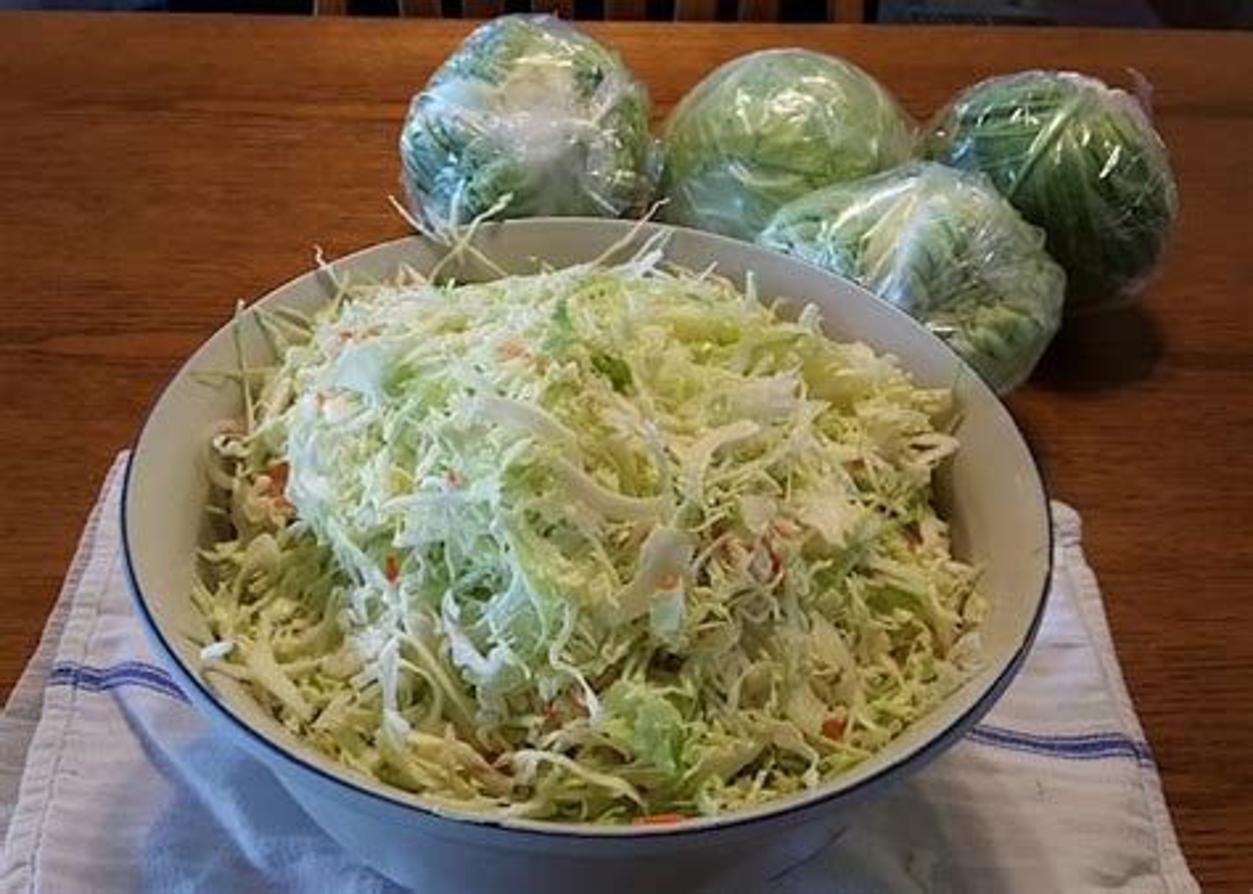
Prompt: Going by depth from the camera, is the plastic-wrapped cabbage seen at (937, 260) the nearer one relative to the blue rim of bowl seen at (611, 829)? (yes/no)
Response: No.

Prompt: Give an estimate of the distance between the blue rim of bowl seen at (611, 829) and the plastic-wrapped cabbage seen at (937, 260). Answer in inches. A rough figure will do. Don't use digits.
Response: Seventeen inches.

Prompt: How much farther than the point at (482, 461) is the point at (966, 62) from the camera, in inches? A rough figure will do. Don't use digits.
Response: Twenty-four inches.

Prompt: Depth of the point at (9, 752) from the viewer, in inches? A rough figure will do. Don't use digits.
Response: Thirty-nine inches.

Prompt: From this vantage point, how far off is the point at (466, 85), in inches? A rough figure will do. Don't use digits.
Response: Forty-nine inches.

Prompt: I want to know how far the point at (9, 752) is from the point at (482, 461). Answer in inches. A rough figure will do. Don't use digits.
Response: Ten inches.

